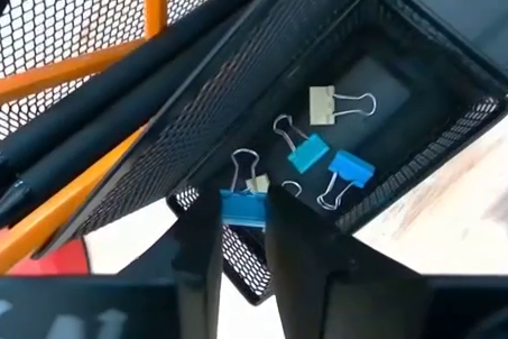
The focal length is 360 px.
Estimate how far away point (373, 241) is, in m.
0.149
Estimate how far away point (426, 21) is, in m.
0.097
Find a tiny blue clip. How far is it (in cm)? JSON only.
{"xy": [241, 204], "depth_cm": 9.6}
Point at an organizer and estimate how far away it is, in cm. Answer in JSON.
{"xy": [443, 93], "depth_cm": 13.3}
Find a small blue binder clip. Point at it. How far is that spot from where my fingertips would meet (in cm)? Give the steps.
Where the fingertips would meet: pixel (246, 205), depth ≈ 11.0 cm
Small blue binder clip: pixel (306, 154), depth ≈ 15.2 cm
Forward = object depth - fingertip depth = 15.2 - 11.0 = 4.2 cm
Right of the fingertips ≈ 2.9 cm
Down from the fingertips ≈ -1.4 cm
Total distance = √(forward² + right² + down²) = √(4.2² + 2.9² + (-1.4)²) = 5.3 cm
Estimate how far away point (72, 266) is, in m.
0.194
